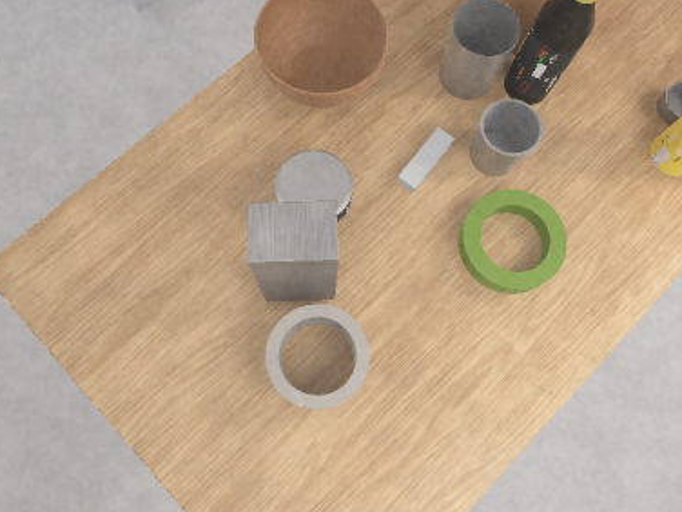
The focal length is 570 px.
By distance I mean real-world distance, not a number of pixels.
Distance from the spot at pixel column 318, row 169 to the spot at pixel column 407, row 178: 10.1 centimetres
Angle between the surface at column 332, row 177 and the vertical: 90°
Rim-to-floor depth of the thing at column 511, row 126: 5.8 centimetres
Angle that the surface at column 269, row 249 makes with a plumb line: 90°
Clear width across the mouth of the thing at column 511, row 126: 6.0 centimetres
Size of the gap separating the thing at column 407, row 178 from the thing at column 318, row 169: 5.3 centimetres
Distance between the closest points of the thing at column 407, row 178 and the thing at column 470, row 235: 6.3 centimetres
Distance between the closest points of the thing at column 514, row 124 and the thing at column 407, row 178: 2.0 centimetres
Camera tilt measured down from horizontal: 74°
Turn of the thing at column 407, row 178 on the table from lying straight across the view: 52°
